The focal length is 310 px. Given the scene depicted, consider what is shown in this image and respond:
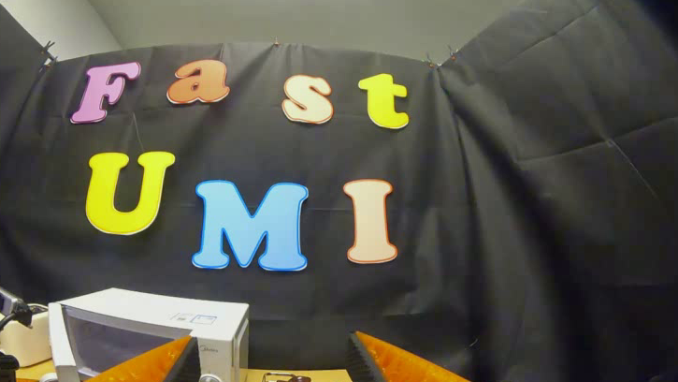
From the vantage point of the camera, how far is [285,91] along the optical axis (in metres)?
1.021

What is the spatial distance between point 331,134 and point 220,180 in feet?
1.343

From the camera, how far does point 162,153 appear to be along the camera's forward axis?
2.775 feet

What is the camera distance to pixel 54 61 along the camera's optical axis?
0.787 meters

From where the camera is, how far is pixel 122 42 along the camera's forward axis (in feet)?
5.993

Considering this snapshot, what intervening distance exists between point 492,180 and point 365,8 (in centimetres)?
185.5

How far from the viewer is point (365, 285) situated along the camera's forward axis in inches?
34.56

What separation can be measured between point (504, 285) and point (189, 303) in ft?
2.892

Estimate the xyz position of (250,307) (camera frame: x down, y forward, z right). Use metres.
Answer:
(0.386, 0.782, -0.248)

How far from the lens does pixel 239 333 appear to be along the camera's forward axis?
0.541 m

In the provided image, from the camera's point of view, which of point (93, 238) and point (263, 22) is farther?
point (263, 22)

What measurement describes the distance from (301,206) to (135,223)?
53.0cm

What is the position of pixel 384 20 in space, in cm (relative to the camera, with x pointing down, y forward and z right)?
(-153.9, 203.6, 44.7)

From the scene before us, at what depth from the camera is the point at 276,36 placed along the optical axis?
7.142 ft

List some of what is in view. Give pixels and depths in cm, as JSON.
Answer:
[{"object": "microwave oven", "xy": [222, 360], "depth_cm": 41.3}]

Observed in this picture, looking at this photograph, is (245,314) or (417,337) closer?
(245,314)

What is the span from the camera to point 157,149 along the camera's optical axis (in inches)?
33.30

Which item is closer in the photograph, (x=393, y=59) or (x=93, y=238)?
(x=93, y=238)
